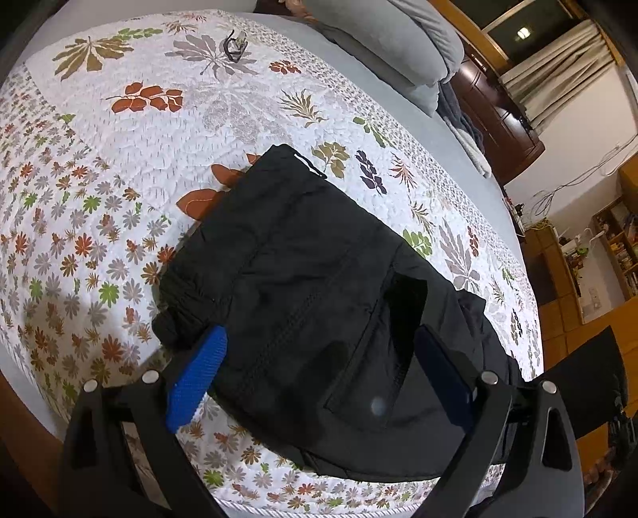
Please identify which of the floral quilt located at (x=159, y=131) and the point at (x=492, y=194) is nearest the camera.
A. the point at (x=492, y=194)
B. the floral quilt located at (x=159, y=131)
B. the floral quilt located at (x=159, y=131)
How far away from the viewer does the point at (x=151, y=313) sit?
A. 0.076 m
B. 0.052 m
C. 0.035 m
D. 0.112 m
D. 0.112 m
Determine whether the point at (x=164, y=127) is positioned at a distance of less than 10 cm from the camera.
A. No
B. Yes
A. No
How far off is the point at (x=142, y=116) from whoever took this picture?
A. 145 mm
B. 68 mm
A. 145 mm
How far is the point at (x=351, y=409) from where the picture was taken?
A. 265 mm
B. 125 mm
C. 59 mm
B. 125 mm
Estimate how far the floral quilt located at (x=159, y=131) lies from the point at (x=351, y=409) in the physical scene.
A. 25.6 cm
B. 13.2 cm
A. 25.6 cm
